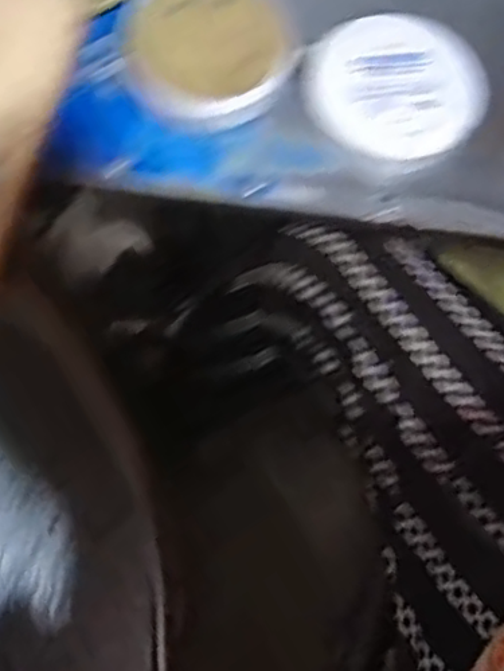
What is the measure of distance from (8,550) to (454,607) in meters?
0.515

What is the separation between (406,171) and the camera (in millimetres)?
470

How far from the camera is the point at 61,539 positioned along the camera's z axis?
0.791 meters

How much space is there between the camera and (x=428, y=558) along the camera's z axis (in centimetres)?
49.3

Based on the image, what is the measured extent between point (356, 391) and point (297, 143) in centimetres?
17.1

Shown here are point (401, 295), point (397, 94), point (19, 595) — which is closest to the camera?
point (397, 94)

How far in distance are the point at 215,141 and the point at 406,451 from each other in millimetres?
226

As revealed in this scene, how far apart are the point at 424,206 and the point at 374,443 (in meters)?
0.157

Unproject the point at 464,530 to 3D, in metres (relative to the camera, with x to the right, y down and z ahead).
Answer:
(0.122, 0.110, 0.484)

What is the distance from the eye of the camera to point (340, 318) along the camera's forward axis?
0.547 metres

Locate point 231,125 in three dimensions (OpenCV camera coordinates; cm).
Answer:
(-1.2, -12.9, 47.0)

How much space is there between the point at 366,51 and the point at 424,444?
24.5cm

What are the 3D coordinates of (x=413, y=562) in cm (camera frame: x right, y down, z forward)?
(9.4, 13.2, 49.7)

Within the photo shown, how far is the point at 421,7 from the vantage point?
51.3 centimetres

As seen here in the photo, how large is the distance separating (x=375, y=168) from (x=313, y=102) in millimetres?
56

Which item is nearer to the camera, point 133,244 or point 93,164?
point 93,164

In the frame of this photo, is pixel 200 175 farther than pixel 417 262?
No

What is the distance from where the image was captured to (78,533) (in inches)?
30.91

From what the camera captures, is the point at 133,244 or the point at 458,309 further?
the point at 133,244

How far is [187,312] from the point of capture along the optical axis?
3.186ft

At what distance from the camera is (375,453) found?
52.7 centimetres

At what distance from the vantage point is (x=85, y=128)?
1.535 feet

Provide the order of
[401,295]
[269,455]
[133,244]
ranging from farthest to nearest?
1. [133,244]
2. [269,455]
3. [401,295]
